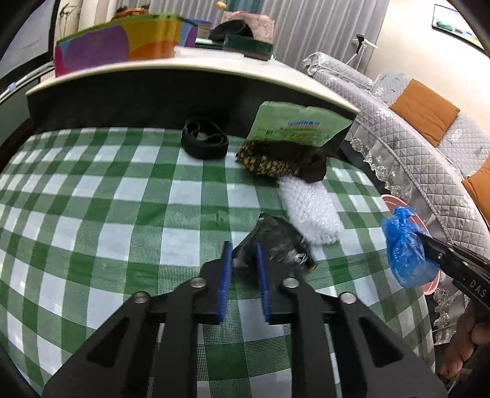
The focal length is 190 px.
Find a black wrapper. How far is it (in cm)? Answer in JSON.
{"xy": [276, 242], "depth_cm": 12.6}
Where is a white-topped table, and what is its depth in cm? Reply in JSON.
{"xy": [190, 66], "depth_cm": 17.6}
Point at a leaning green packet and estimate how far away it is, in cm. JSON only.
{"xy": [294, 125], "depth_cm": 16.7}
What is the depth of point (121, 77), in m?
0.16
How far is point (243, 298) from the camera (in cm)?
12.5
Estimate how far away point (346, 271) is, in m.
0.16
